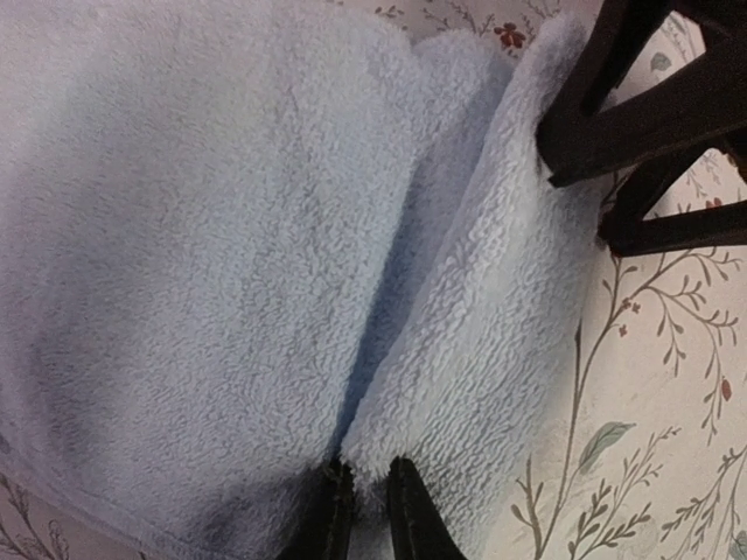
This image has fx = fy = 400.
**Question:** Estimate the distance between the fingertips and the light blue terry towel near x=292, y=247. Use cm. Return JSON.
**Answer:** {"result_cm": 6.2}

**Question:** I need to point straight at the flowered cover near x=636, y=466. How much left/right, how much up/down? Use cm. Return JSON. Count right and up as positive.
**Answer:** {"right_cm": 9.4, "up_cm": -2.1}

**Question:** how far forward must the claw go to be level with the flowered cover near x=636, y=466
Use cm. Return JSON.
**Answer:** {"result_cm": 0.6}

